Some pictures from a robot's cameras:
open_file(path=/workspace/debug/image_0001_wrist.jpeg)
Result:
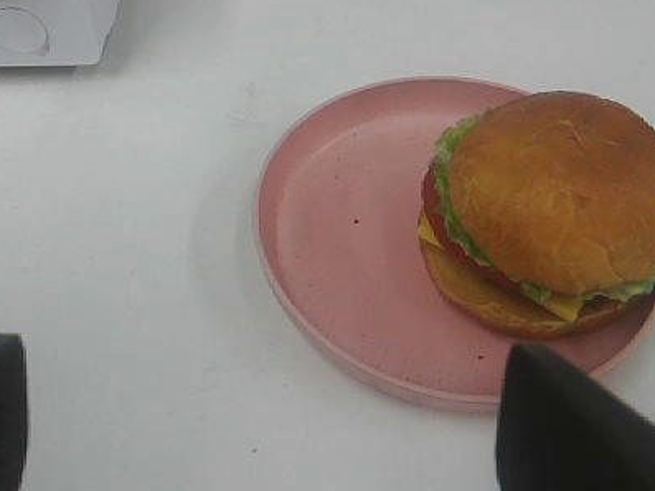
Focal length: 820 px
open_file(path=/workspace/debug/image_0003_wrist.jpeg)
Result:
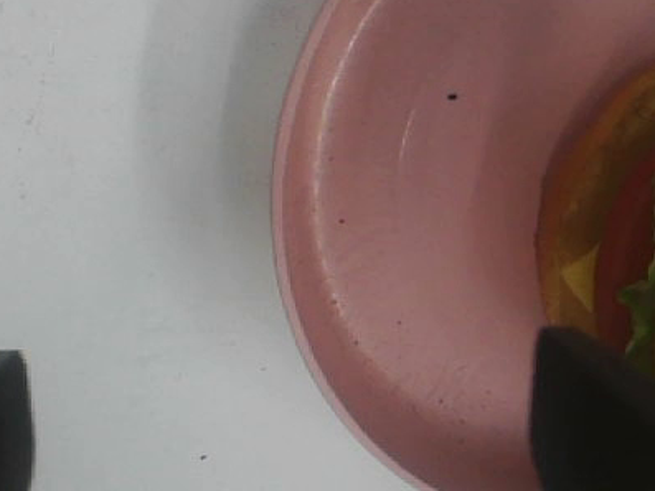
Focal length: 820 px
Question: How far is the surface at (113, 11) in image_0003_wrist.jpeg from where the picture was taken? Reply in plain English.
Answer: Roughly 19.7 centimetres from the viewpoint.

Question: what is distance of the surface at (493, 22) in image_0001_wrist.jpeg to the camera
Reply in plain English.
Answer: 54.0 centimetres from the camera.

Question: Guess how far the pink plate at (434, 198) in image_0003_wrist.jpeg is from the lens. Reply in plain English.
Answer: Somewhere near 23.9 centimetres.

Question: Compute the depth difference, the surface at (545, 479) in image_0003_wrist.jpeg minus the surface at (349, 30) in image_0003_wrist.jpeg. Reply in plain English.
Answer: Depth difference is -9.8 centimetres.

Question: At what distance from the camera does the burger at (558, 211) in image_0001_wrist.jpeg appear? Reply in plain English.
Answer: The burger at (558, 211) in image_0001_wrist.jpeg sits about 33.5 centimetres away.

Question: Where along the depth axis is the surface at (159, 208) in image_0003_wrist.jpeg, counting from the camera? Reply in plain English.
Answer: Looks like 21.4 centimetres.

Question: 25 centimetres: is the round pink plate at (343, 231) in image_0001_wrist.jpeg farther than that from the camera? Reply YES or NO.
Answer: YES.

